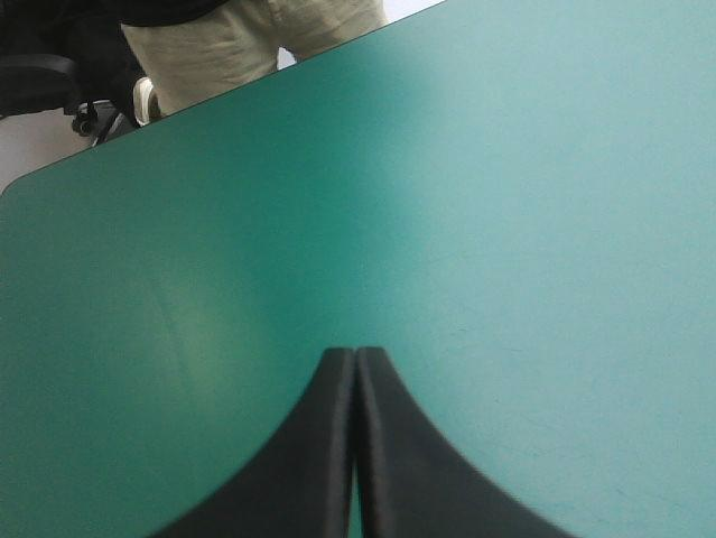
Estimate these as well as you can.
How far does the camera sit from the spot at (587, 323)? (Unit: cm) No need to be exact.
45 centimeters.

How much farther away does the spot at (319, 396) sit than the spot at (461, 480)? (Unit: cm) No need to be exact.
2 centimeters.

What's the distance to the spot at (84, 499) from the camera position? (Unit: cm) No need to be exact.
49 centimeters.

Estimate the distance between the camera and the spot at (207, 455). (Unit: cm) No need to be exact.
48 centimeters.

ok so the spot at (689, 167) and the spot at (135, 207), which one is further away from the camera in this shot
The spot at (135, 207).

